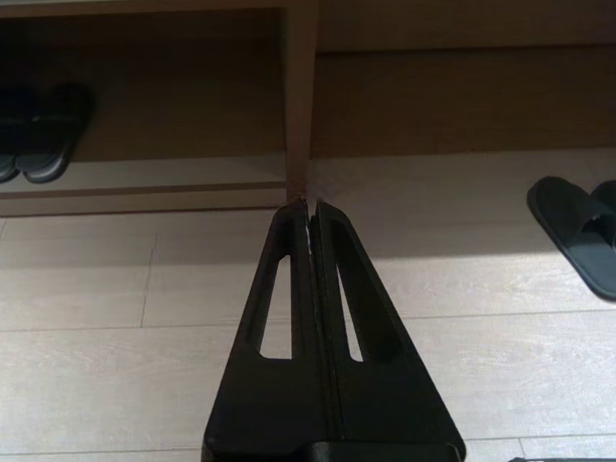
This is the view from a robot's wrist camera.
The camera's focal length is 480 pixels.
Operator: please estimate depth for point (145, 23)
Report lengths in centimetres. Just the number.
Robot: 113.2
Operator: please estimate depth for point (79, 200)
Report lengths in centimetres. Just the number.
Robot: 88.5
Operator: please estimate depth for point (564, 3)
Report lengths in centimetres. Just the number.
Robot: 124.2
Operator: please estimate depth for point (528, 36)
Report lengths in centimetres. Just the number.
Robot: 130.0
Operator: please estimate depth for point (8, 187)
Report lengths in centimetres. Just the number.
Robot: 86.2
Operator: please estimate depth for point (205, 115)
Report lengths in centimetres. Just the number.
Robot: 101.0
